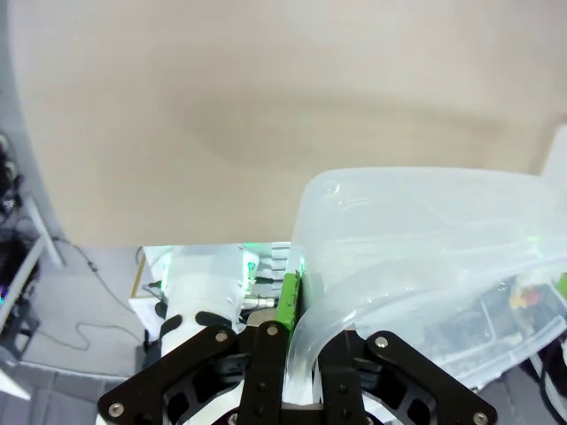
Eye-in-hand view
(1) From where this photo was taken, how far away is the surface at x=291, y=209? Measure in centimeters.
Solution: 37.1 cm
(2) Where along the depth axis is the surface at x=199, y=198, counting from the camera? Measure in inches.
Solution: 13.8 in
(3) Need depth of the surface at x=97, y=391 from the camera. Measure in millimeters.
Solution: 2414 mm
